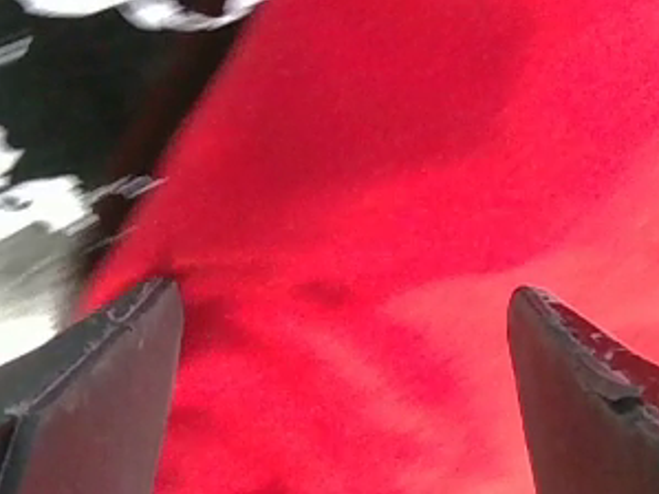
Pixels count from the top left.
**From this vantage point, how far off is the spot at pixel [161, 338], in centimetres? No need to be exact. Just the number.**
14

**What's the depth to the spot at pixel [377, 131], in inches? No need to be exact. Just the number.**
6

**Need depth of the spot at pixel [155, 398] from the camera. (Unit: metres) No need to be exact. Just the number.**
0.14

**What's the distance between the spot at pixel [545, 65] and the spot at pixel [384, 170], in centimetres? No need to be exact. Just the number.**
3

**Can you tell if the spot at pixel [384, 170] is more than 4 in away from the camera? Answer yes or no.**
Yes.

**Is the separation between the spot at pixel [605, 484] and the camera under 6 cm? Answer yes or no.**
No.

